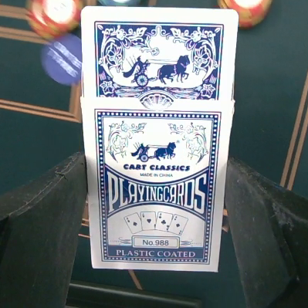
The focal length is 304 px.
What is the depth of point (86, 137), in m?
0.135
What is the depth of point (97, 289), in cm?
32.1
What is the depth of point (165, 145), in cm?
13.4
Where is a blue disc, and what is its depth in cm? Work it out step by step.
Position in the image: (62, 58)
Edge pixels: (61, 36), (61, 83)
Size in the image = 83 - 36 = 47 px
Physical size ≈ 4.5 cm
Depth = focal length · physical size / size in the image = 304 · 4.5 / 47 = 29.1 cm
